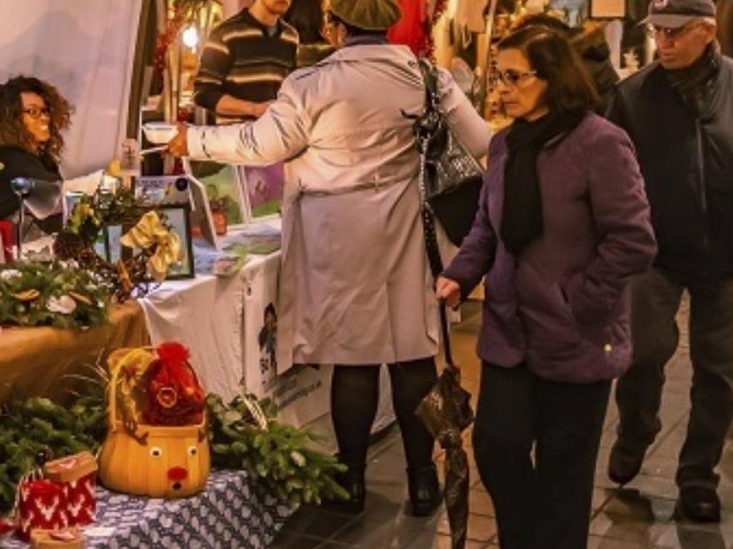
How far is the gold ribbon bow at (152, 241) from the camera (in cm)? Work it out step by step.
Endpoints: (127, 229), (168, 278)
Actual span ~ 18.2 cm
Span in pixels = sqrt((168 - 127)**2 + (278 - 229)**2) = 64 px
Focal length ~ 1570 px
Distance = focal length * actual span / span in pixels = 1570 * 18.2 / 64 = 446.5 cm
